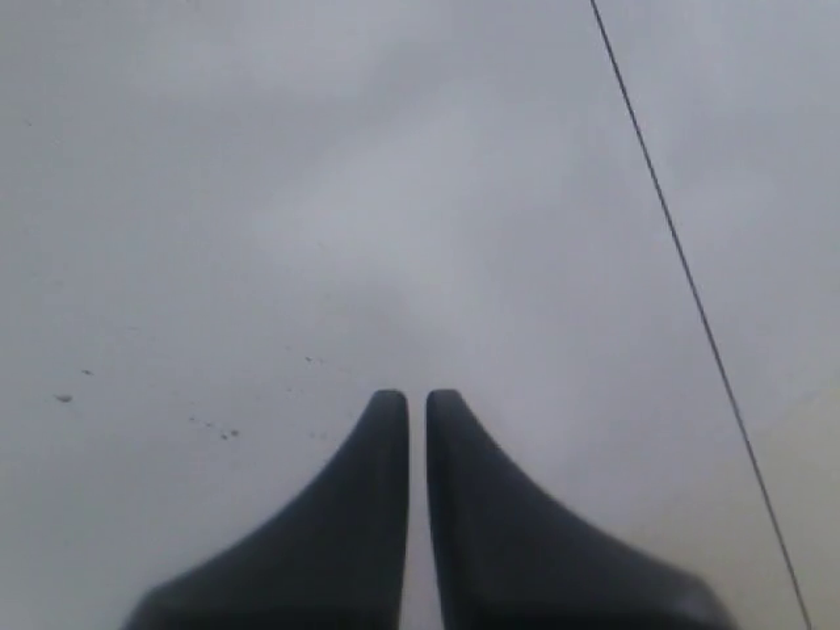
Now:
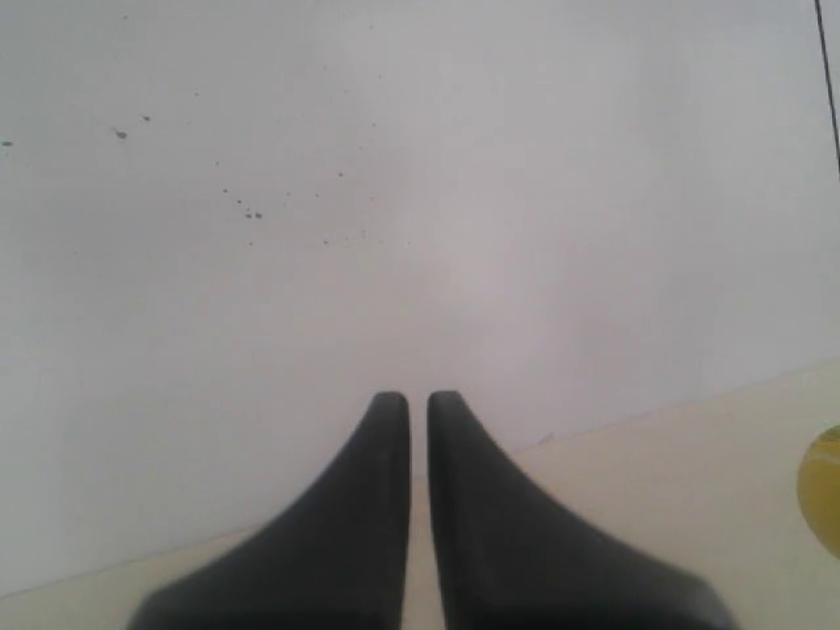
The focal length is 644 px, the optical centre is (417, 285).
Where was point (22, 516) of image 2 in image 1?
out of view
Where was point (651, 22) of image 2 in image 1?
[572, 123]
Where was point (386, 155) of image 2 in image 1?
[352, 337]
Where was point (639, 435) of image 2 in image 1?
[683, 529]
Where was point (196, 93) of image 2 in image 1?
[138, 343]
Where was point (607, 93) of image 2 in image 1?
[550, 204]
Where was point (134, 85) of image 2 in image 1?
[71, 357]
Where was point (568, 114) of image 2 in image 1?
[520, 236]
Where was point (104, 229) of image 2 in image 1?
[76, 518]
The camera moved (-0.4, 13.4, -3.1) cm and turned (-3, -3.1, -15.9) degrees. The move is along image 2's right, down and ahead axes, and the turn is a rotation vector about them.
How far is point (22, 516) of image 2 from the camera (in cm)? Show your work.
In image 1: out of view, so can't triangulate
Estimated depth ≈ 59.3 cm
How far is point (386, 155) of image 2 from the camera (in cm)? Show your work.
In image 1: (352, 337)
Lens distortion: small
Corrected for the turn = (352, 337) rotated by (3, 3.1, 15.9) degrees = (380, 289)
Parallax in y = 289 - 155 = 134 px
Pixels from centre = 289 - 285 = 4 px
Depth = (focal length * move down - pixels from centre * move ahead) / parallax = (644 * 13.4 - 4 * (-3.1)) / 134 = (8629.6 - (-12.4)) / 134 = 8642 / 134 = 64.5 cm
